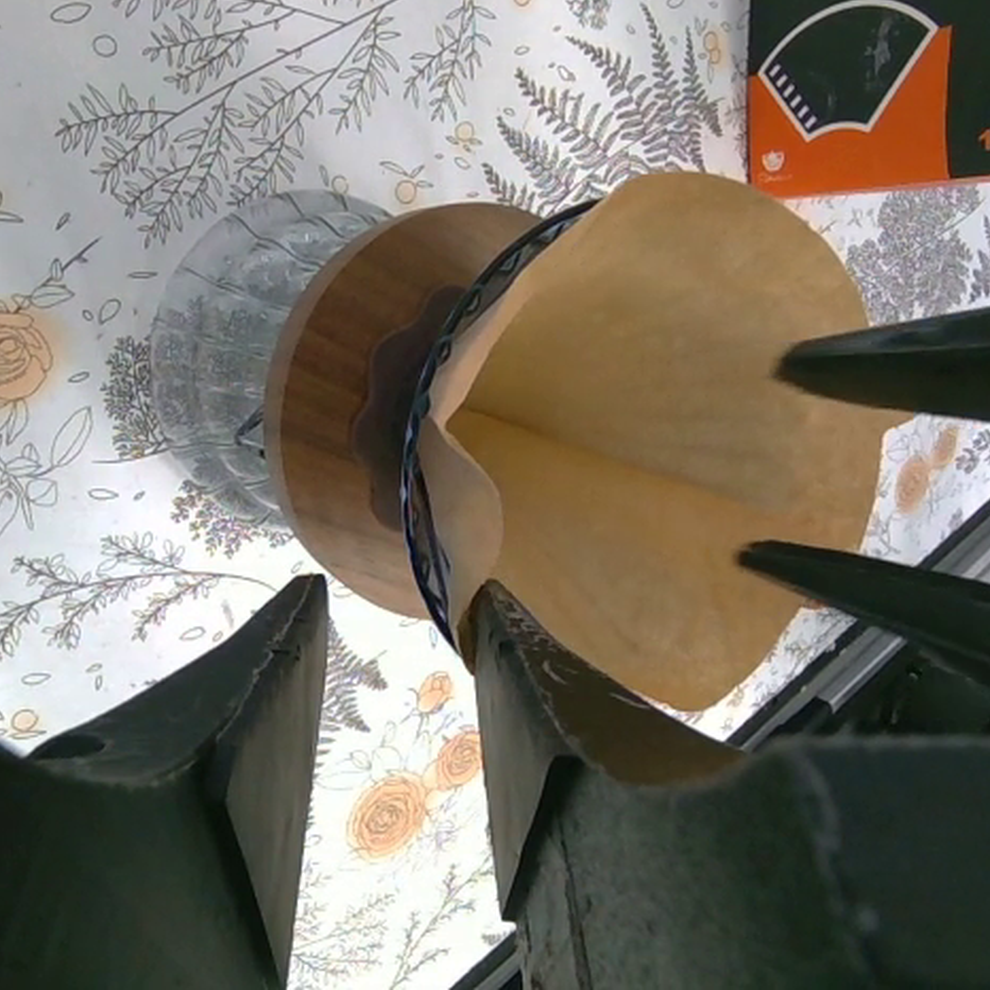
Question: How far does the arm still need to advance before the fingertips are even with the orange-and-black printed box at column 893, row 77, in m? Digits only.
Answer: 0.252

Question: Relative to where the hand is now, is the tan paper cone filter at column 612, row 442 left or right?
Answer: right

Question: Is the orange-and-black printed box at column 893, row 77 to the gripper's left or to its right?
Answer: right

